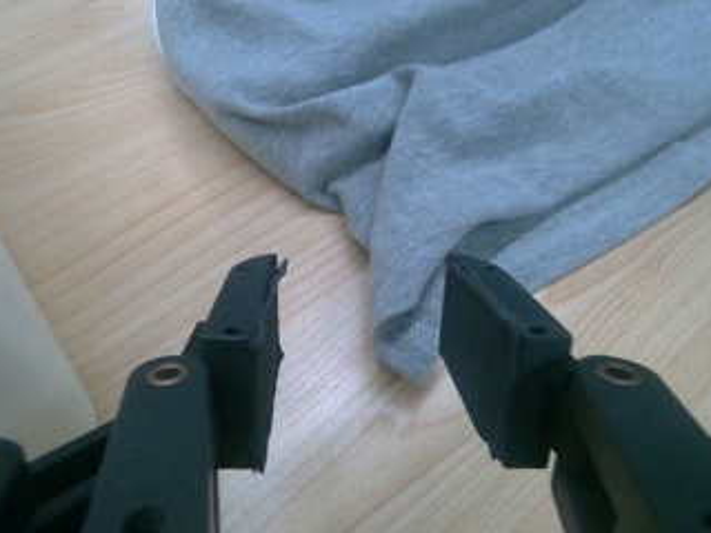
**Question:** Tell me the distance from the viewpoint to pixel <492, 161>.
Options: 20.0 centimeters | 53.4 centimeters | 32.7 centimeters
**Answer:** 20.0 centimeters

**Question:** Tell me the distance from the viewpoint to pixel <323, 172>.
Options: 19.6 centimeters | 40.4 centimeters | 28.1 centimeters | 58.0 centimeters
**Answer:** 19.6 centimeters

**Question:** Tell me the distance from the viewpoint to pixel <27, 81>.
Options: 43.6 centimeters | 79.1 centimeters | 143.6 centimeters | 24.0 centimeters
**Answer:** 24.0 centimeters

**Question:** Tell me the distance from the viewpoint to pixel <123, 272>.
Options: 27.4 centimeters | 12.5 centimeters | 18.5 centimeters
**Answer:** 18.5 centimeters

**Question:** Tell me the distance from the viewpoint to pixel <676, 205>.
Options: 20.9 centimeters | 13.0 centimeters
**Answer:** 20.9 centimeters

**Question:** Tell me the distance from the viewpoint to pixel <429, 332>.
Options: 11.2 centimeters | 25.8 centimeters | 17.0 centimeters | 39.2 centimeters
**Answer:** 17.0 centimeters

